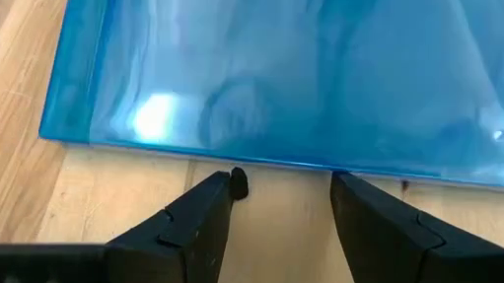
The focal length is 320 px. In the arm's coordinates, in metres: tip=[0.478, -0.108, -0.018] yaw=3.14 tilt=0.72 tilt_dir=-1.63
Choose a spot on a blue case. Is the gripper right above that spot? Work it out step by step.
Blue case: at (353, 59)
Going straight down, the gripper lands at: (279, 192)
Gap right in the picture ≈ 0.029 m
Gap up in the picture ≈ 0.049 m
Picture right, in the arm's axes = (cos(yaw), sin(yaw)) = (cos(3.14), sin(3.14)) = (-1.000, 0.002)
Picture up, in the arm's axes = (-sin(yaw), cos(yaw)) = (-0.002, -1.000)
Move = gap right * picture right + gap up * picture up = 0.029 * (-1.000, 0.002) + 0.049 * (-0.002, -1.000) = (-0.029, -0.049) m
Target = tip + move = (0.478, -0.108) + (-0.029, -0.049) = (0.449, -0.157) m
Distance to move = sqrt((-0.029)^2 + (-0.049)^2) = 0.057 m
Lined up (within 0.02 m)? 0.057 >= 0.02, so no
